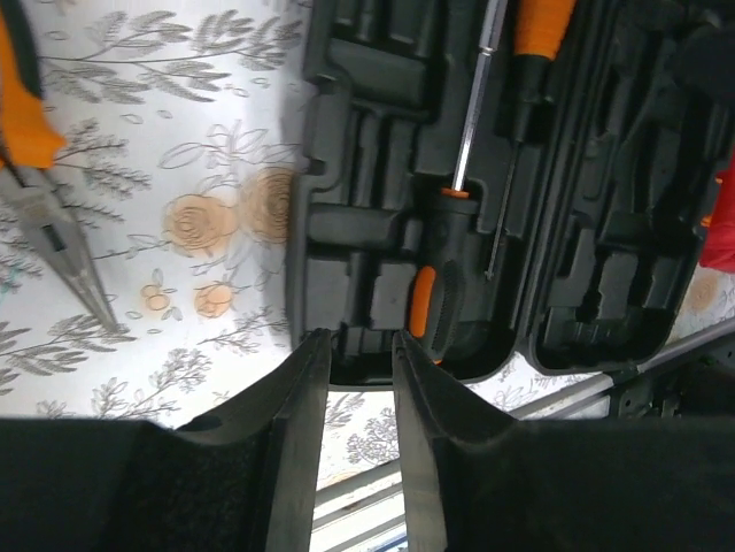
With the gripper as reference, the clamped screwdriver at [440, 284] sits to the right.
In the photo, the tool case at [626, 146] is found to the right of the gripper.
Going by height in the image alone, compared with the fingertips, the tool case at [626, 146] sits higher.
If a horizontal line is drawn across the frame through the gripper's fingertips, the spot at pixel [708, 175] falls above it.
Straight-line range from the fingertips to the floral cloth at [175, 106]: 13.2 cm.
